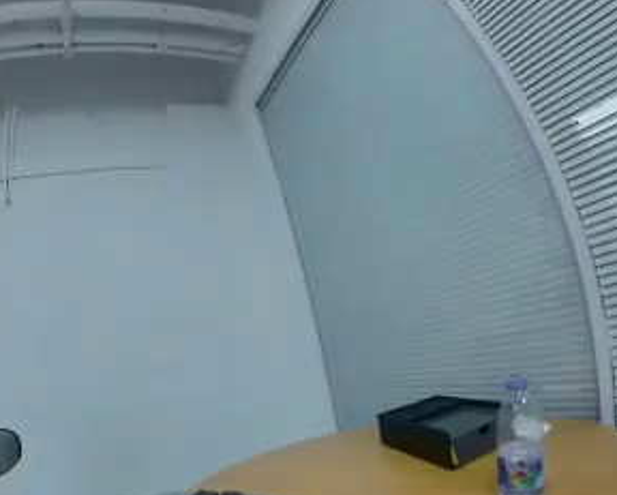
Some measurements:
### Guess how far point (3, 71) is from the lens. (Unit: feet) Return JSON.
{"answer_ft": 4.6}

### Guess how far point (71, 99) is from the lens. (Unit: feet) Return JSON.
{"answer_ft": 5.2}

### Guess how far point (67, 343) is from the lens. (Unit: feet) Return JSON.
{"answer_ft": 3.6}

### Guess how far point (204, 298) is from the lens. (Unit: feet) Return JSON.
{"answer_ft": 4.9}

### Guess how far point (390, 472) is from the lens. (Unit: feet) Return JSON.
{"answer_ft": 1.9}

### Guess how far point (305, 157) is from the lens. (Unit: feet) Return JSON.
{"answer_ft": 5.2}

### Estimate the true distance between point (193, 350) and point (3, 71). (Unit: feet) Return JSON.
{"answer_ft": 7.0}

